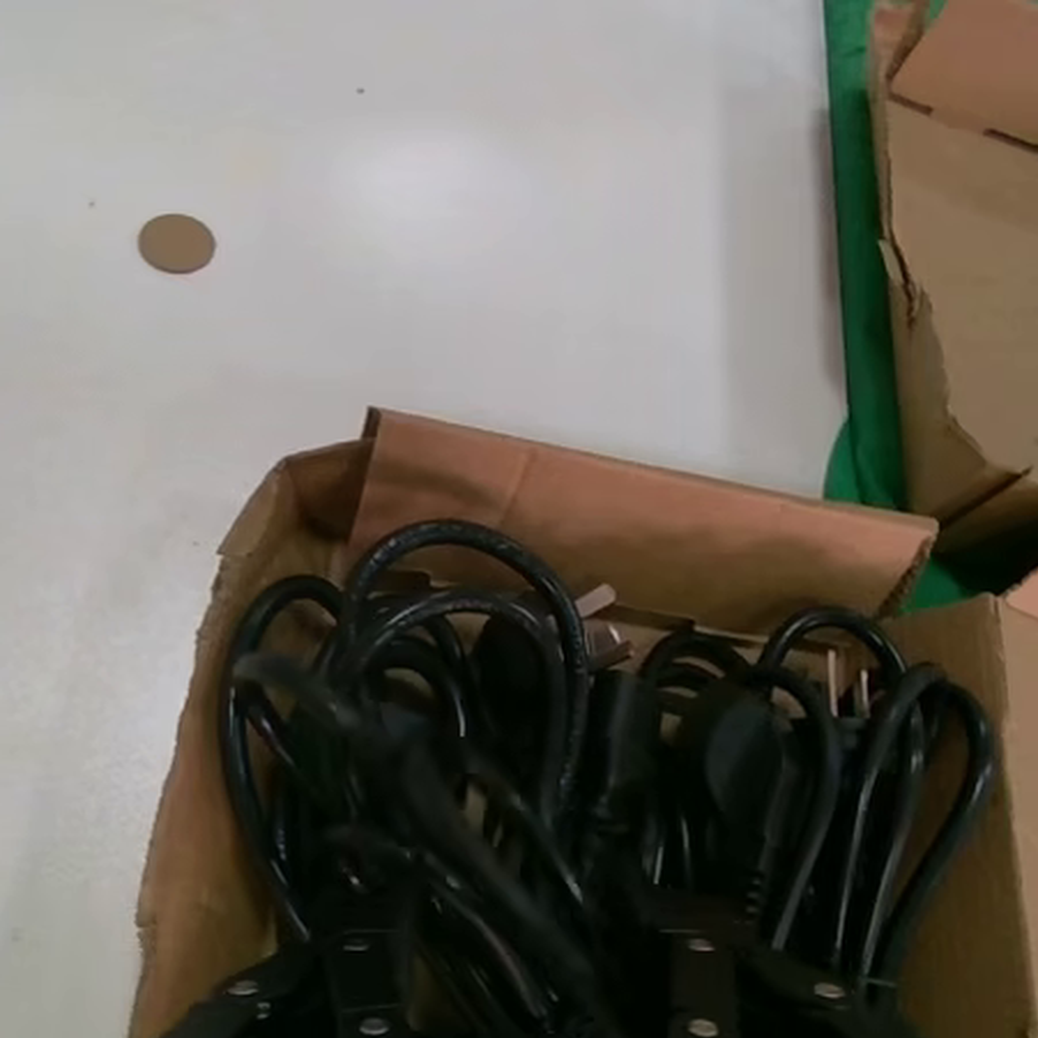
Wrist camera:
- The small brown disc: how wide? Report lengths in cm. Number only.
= 2.7
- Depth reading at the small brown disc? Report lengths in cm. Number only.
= 31.8
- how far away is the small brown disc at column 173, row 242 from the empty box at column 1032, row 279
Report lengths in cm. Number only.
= 36.6
